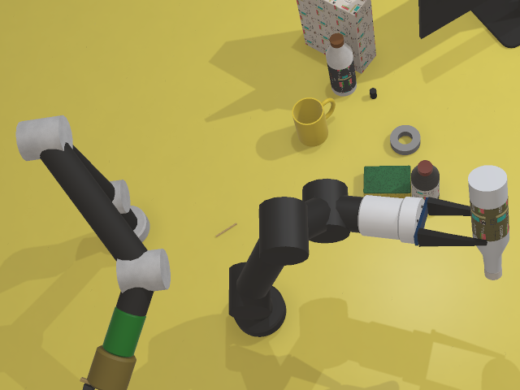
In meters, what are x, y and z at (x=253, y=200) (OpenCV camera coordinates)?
(-0.015, 0.012, 1.976)

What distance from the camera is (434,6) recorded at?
1881mm

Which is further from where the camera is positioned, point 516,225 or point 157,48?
point 157,48

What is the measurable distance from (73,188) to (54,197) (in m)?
0.585

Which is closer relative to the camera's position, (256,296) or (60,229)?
(256,296)

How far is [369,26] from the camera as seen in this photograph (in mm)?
1970

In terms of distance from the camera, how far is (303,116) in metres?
2.011

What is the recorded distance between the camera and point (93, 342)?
189.2 cm

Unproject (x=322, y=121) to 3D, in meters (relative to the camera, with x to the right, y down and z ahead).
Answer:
(0.137, -0.159, 1.946)

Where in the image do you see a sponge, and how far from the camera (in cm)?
(387, 181), 190.7 cm

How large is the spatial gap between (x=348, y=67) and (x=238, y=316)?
23.85 inches

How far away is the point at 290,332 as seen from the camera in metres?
1.827

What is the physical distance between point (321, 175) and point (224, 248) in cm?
26.7

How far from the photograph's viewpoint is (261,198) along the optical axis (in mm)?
1974

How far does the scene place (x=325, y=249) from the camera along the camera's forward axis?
6.216 feet

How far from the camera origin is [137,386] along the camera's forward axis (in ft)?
6.012

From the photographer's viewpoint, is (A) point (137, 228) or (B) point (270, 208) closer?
(B) point (270, 208)

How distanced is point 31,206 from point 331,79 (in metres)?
0.748
